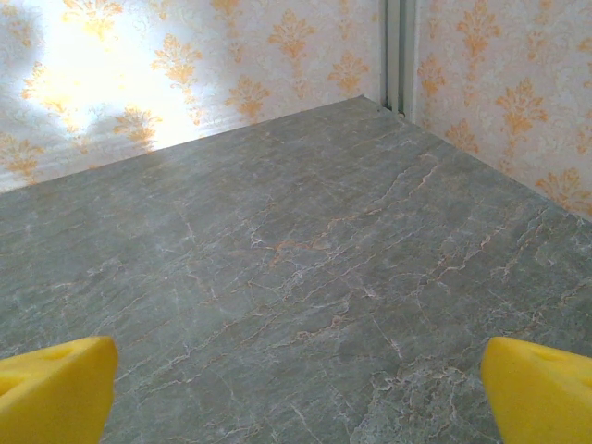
The depth of point column 64, row 422 is 7 cm.
Taking depth into account, point column 494, row 351 and point column 376, row 241 are 18 cm apart.
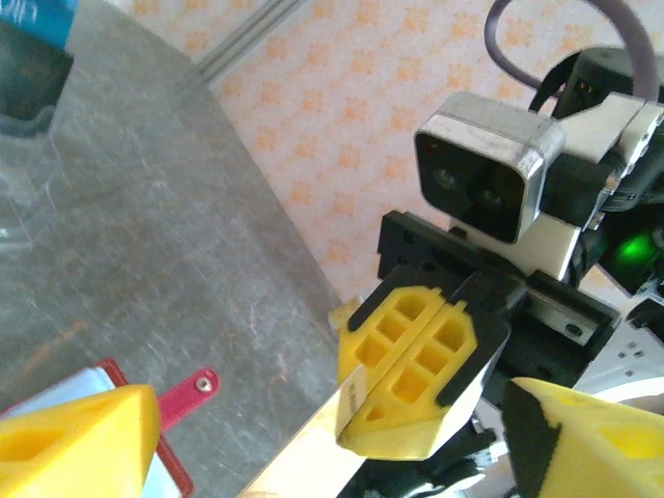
The depth of point column 88, row 159 is 38 cm.
Taking depth into account, point column 573, row 82 and point column 620, row 455 are 17 cm apart.
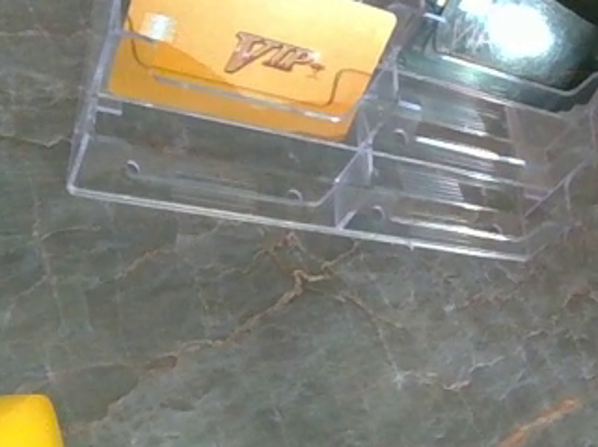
The depth of point column 494, row 237 is 32 cm.
Taking depth into account, point column 326, row 0 and point column 494, row 237 are 14 cm apart.
